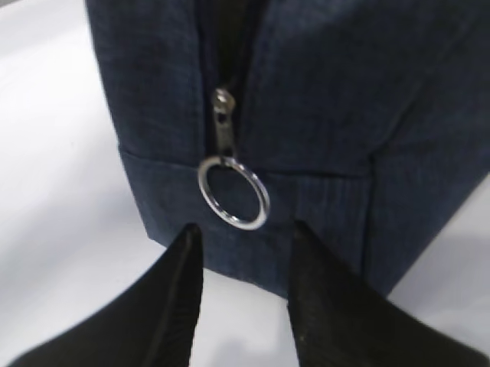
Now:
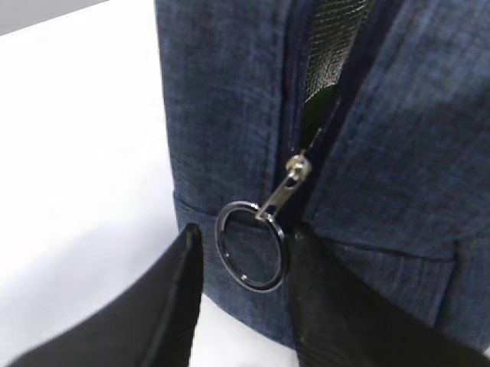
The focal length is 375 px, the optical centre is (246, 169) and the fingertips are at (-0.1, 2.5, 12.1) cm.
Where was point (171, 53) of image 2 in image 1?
[98, 5]
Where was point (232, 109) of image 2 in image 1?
[158, 54]
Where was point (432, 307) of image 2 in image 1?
[359, 221]
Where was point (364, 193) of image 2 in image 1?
[282, 119]
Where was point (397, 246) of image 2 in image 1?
[319, 167]
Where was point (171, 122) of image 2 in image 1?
[104, 72]
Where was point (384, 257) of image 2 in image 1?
[311, 179]
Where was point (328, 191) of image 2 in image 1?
[252, 122]
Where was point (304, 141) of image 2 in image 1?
[223, 74]
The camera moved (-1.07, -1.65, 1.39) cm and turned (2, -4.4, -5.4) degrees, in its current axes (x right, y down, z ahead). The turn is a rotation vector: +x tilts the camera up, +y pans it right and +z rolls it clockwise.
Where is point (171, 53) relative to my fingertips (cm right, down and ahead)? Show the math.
In image 1: (98, 5)
Lens distortion: small
With the camera's turn undone = (98, 5) rotated by (-2, 4.4, 5.4) degrees = (147, 13)
Disparity in y = 13 - 53 = -40 px
Pixels from centre = 13 - 169 = -156 px
Depth = (focal length · move down - pixels from centre · move ahead) / disparity = (375 · (-1.65) - (-156) · 1.39) / (-40) = (-618.75 - (-216.84)) / (-40) = -401.91 / (-40) = 10.0 cm
Right of the camera = (x - centre x) · depth / focal length = (171 - 246) · 10.0 / 375 = -2.0 cm
Down from the camera = (y - centre y) · depth / focal length = (53 - 169) · 10.0 / 375 = -3.1 cm
From the fingertips = (right, down, depth) - fingertips = (-2.0, -3.1, 10.0) - (-0.1, 2.5, 12.1) = (-1.9, -5.6, -2.1) cm
Is that point where the fingertips would close? no
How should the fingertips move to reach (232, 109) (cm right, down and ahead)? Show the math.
In image 1: (158, 54)
Lens distortion: small
With the camera's turn undone = (158, 54) rotated by (-2, 4.4, 5.4) degrees = (199, 63)
Disparity in y = 63 - 109 = -46 px
Pixels from centre = 63 - 169 = -106 px
Depth = (focal length · move down - pixels from centre · move ahead) / disparity = (375 · (-1.65) - (-106) · 1.39) / (-46) = (-618.75 - (-147.34)) / (-46) = -471.41 / (-46) = 10.2 cm
Right of the camera = (x - centre x) · depth / focal length = (232 - 246) · 10.2 / 375 = -0.4 cm
Down from the camera = (y - centre y) · depth / focal length = (109 - 169) · 10.2 / 375 = -1.6 cm
From the fingertips = (right, down, depth) - fingertips = (-0.4, -1.6, 10.2) - (-0.1, 2.5, 12.1) = (-0.3, -4.1, -1.9) cm
Is that point where the fingertips would close? no
